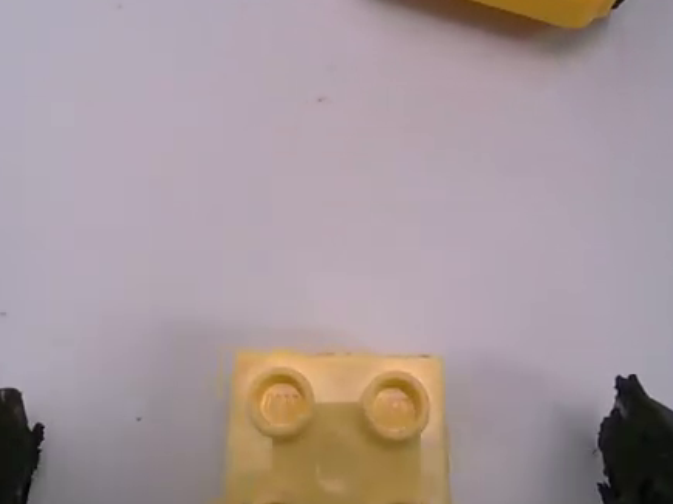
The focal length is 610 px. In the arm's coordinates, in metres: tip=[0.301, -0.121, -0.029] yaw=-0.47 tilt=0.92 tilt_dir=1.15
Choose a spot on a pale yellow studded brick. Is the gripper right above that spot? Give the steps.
Pale yellow studded brick: at (336, 480)
Going straight down, the gripper lands at: (313, 425)
Offset right in the picture: about 0.003 m
Offset up in the picture: about -0.008 m
Picture right, in the arm's axes = (cos(yaw), sin(yaw)) = (cos(-0.47), sin(-0.47)) = (0.892, -0.453)
Picture up, in the arm's axes = (-sin(yaw), cos(yaw)) = (0.453, 0.892)
Move = offset right * picture right + offset up * picture up = 0.003 * (0.892, -0.453) + (-0.008) * (0.453, 0.892) = (-0.001, -0.008) m
Goal = tip + move = (0.301, -0.121) + (-0.001, -0.008) = (0.300, -0.129) m
Distance to move = sqrt((-0.001)^2 + (-0.008)^2) = 0.008 m
Lined up (within 0.02 m)? 0.008 < 0.02, so yes
